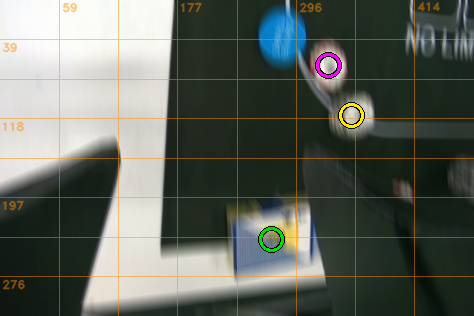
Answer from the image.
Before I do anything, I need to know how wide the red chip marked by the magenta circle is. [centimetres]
4.0
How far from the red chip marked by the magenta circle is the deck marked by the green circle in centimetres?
18.9
